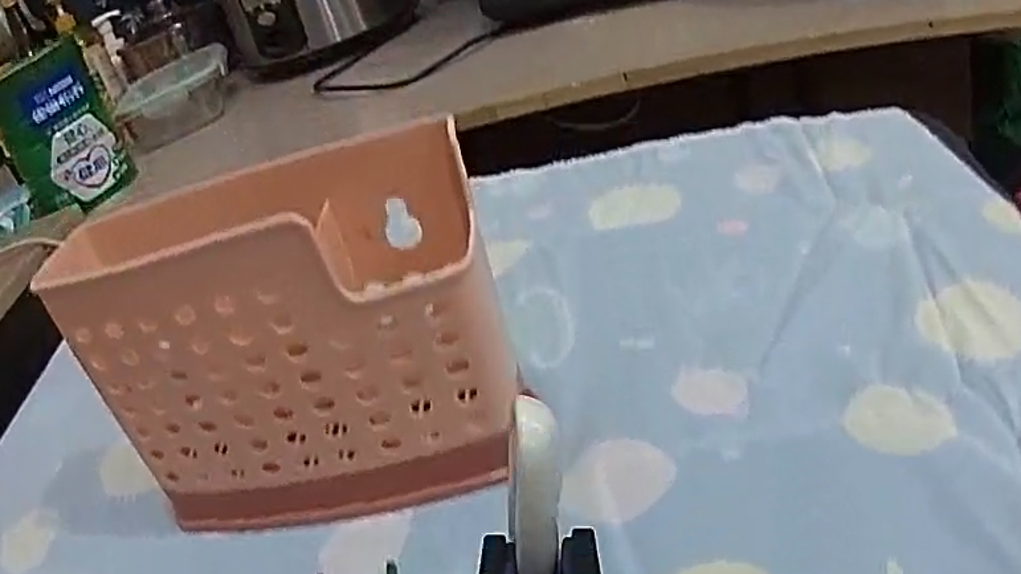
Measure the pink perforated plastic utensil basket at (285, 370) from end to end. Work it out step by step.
Actual size: about 16.1 cm
Edges: (235, 171), (329, 521)
Size in the image = sqrt((329 - 235)^2 + (521 - 171)^2) = 362 px
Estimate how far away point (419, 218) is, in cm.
34.5
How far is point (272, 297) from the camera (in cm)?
29.7
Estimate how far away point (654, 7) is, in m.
0.808
